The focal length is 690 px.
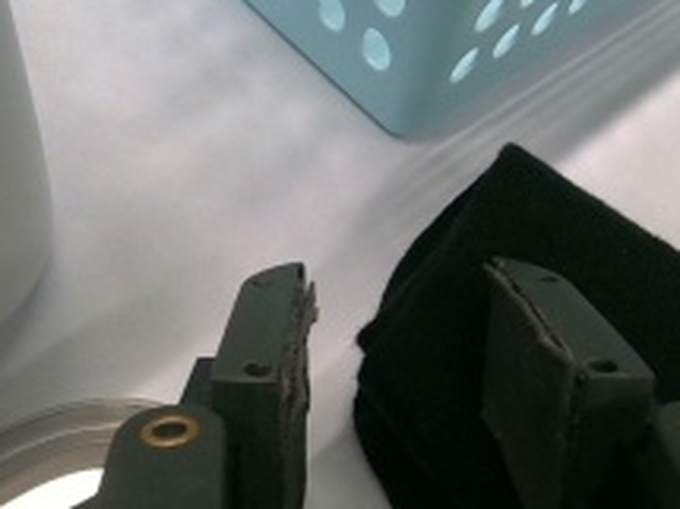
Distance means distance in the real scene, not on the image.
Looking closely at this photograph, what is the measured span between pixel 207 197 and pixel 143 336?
0.04 m

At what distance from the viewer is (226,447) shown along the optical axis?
66mm

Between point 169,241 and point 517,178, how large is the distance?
0.07 meters

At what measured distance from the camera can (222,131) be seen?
6.46 inches

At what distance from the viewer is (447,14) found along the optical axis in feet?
0.45

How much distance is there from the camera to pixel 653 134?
0.619 ft

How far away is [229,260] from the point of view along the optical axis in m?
0.15

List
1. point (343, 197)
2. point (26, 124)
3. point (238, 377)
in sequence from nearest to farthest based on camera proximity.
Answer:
point (238, 377)
point (26, 124)
point (343, 197)

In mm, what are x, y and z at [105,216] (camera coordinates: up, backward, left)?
(8, -147, 50)

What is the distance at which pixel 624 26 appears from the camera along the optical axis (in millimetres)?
210

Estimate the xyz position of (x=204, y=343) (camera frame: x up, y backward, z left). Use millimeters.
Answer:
(-18, -135, 27)

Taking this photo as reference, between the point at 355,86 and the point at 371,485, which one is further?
the point at 355,86

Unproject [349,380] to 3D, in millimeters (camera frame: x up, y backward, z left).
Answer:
(-25, -136, -2)

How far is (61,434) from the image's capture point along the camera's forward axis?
0.12 metres

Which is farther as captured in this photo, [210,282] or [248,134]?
[248,134]

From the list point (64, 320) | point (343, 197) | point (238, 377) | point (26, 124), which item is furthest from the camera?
point (343, 197)

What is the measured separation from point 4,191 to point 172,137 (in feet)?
0.20

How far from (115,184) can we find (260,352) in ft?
0.29

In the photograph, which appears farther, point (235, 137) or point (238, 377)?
point (235, 137)

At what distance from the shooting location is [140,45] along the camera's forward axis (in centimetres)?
17.4

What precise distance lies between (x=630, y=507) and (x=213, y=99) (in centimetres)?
13.1

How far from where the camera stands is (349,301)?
0.15 m

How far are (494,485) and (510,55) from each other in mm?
114
